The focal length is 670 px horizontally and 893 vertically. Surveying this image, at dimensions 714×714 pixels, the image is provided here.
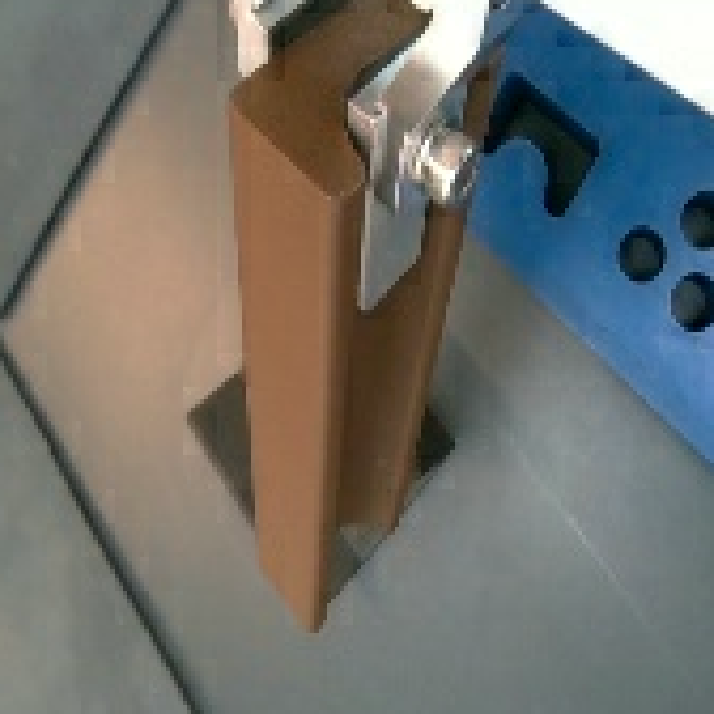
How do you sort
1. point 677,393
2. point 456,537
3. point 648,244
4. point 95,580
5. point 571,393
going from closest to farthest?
point 677,393 → point 648,244 → point 571,393 → point 456,537 → point 95,580

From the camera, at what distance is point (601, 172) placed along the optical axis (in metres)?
0.304

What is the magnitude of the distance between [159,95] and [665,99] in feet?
1.017

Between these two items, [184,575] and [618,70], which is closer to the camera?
[618,70]

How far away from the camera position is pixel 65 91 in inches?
17.29

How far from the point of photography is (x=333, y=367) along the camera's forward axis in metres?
0.143

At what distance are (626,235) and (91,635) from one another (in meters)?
0.378

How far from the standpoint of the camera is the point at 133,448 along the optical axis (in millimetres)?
460

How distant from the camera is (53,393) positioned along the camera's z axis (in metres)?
0.484

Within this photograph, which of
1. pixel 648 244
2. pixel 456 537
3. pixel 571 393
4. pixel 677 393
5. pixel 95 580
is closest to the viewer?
pixel 677 393

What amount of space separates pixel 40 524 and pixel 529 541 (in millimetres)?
333

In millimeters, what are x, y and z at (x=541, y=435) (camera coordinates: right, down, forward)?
(99, 32, 364)

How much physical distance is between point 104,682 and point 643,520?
13.41 inches

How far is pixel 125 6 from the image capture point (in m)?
0.426

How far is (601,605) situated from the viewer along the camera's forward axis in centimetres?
35.7

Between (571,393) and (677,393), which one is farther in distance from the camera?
(571,393)

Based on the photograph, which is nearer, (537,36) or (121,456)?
(537,36)

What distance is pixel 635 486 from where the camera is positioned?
1.147 feet

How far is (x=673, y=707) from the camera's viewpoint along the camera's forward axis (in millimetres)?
346

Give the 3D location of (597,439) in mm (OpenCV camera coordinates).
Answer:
(124, 32, 355)

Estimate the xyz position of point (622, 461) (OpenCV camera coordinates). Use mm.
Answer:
(136, 40, 351)

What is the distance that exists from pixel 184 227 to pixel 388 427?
276mm

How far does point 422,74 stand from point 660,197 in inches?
8.71
